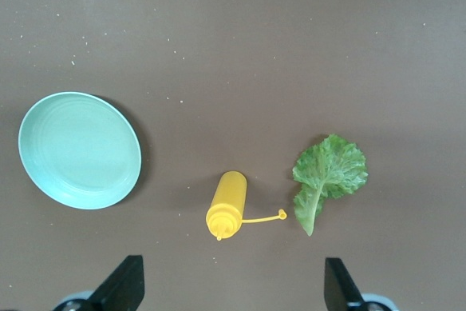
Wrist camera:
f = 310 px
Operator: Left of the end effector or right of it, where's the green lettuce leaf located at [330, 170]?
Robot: Right
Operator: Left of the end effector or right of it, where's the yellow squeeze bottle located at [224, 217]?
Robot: Left
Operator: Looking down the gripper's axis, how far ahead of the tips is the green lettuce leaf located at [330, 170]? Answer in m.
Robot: 0.347 m
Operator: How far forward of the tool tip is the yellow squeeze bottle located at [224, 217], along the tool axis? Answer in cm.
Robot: 22.3 cm
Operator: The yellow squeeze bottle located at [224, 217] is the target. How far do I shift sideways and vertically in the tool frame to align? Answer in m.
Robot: 0.029 m left, 0.050 m down
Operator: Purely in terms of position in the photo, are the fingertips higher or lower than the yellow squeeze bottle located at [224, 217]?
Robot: Lower
